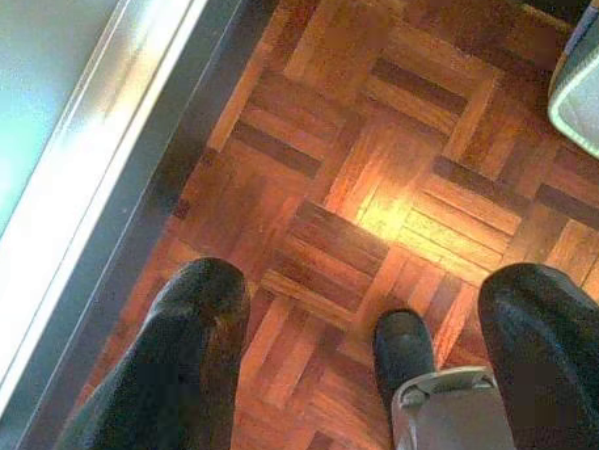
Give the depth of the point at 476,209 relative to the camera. 63.4cm.
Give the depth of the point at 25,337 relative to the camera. 53.6cm.
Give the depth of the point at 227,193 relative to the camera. 67.7cm.
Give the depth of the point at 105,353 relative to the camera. 67.8cm.
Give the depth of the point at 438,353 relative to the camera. 62.9cm.
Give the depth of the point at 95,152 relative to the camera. 56.9cm.
